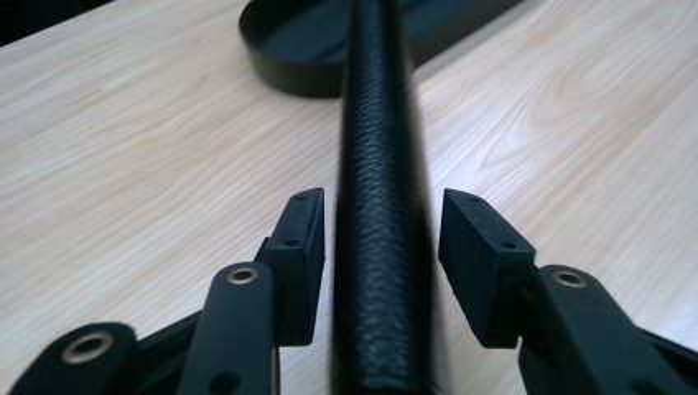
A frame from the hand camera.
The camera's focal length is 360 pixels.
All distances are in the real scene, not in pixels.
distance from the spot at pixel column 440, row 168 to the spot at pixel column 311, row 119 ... 9.5 cm.
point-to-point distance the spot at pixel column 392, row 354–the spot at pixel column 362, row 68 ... 12.3 cm.
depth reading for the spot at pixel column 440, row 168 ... 20.5 cm.
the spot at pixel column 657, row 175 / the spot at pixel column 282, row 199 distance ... 20.0 cm.
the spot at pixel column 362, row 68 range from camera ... 15.5 cm.
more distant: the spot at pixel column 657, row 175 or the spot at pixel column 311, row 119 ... The spot at pixel column 311, row 119.
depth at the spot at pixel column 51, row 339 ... 17.1 cm.
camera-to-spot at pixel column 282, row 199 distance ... 20.6 cm.
